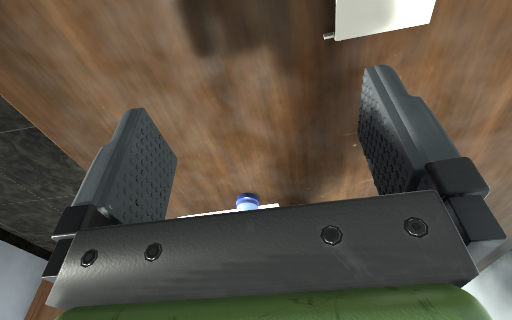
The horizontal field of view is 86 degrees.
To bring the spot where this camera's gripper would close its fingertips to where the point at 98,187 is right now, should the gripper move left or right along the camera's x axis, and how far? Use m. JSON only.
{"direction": "left", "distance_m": 0.055}

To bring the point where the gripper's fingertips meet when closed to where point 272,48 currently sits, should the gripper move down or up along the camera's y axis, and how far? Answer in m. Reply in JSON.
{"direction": "up", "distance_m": 0.062}

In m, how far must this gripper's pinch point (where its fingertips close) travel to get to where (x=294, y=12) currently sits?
0.096

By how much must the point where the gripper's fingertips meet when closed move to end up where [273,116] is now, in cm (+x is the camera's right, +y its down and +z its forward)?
(1.6, -2.1, 11.9)

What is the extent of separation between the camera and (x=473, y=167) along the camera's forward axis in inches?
2.78

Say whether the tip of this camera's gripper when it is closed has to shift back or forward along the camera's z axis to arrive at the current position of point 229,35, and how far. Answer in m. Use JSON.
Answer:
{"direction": "forward", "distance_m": 0.062}

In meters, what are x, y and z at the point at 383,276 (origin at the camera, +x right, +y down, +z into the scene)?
(0.025, 0.023, 0.054)

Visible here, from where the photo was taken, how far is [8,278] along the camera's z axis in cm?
209.4

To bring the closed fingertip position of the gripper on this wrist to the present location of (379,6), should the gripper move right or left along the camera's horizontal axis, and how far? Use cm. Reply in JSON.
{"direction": "right", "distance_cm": 7.6}

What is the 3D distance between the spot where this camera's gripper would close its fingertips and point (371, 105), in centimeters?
5.1

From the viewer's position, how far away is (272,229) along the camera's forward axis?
0.065 meters

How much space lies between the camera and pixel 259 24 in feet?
0.610

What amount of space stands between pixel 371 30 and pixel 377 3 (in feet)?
0.054

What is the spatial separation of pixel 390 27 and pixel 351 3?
3.3 centimetres

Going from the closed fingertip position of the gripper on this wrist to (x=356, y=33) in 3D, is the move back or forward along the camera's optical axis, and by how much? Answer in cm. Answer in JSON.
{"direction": "forward", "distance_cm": 5.0}

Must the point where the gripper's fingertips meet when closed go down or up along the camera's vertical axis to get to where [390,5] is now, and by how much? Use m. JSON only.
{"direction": "up", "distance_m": 0.076}

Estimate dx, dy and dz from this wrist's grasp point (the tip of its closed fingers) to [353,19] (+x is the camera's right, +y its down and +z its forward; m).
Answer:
(0.062, -0.070, 0.043)

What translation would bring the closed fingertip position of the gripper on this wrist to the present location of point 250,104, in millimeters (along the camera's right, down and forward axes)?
(-5, -30, 109)

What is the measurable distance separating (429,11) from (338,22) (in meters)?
0.055

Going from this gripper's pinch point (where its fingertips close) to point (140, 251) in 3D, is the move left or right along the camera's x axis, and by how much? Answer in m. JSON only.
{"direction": "left", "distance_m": 0.029}
